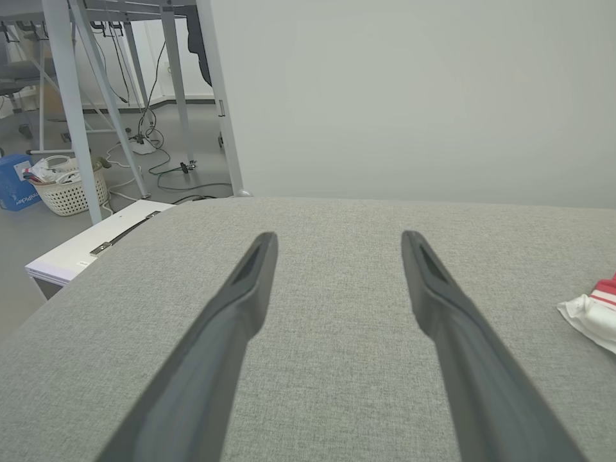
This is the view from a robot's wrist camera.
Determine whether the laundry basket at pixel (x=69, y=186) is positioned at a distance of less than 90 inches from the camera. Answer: Yes
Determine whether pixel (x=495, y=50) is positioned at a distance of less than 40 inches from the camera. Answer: Yes
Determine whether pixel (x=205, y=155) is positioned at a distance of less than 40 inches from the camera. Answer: No
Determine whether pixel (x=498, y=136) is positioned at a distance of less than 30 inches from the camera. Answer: Yes
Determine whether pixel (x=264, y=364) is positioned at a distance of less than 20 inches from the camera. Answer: Yes
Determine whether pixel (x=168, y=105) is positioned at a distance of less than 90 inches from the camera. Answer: No
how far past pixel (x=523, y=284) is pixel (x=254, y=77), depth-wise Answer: 13.4 inches
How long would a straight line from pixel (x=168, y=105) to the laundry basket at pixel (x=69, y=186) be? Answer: 79.7 inches
